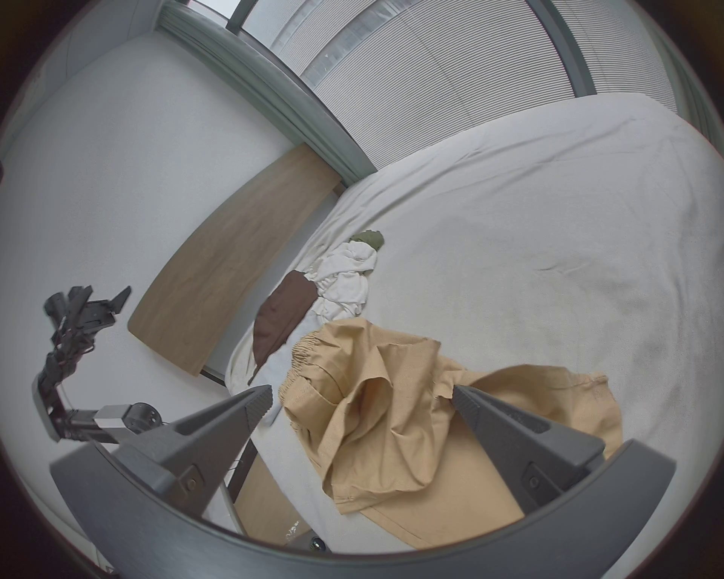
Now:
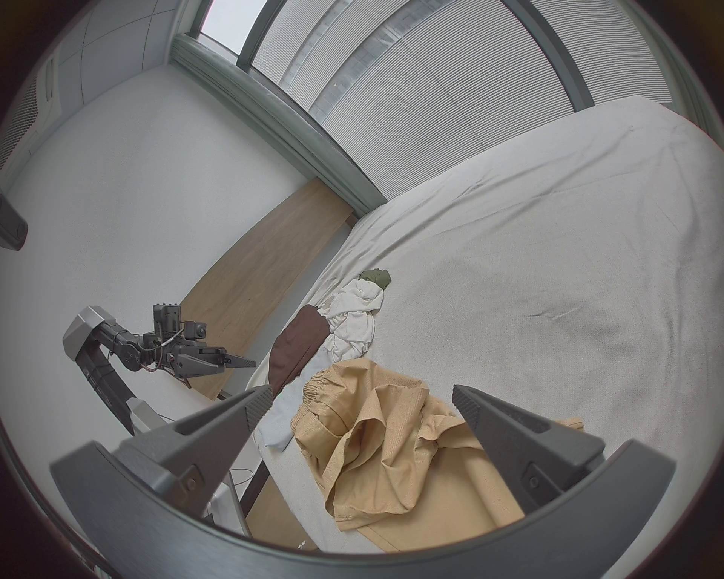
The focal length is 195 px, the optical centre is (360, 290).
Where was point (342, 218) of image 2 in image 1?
[330, 186]
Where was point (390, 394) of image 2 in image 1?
[392, 354]
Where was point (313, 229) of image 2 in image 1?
[299, 196]
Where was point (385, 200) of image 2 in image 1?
[375, 169]
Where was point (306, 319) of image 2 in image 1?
[292, 285]
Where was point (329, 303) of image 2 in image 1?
[317, 266]
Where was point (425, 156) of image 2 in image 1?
[420, 125]
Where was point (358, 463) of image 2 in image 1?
[359, 434]
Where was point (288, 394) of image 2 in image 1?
[274, 363]
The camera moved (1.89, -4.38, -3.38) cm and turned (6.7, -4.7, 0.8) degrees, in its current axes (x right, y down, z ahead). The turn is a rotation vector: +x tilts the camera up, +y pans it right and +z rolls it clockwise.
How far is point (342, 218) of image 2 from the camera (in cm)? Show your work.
Match in image 1: (330, 186)
Lens distortion: too large to triangulate
Estimated depth ~ 138.0 cm
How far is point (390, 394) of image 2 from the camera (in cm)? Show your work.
Match in image 1: (392, 354)
Lens distortion: too large to triangulate
Estimated depth ~ 26.5 cm
